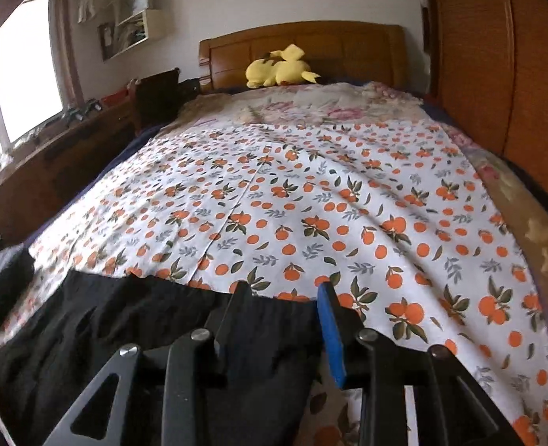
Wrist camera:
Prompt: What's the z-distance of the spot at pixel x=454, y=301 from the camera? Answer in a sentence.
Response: The image puts the spot at pixel x=454, y=301 at a depth of 22.1 centimetres.

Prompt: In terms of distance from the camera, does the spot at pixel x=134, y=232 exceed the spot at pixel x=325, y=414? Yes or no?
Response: Yes

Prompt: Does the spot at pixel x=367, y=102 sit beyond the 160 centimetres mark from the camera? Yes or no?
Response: No

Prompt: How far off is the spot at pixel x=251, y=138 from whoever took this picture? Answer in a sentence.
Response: The camera is separated from the spot at pixel x=251, y=138 by 77.5 centimetres.

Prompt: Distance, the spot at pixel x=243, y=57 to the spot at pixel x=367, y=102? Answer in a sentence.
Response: A string stretched from the spot at pixel x=243, y=57 to the spot at pixel x=367, y=102 would measure 94.1 centimetres.

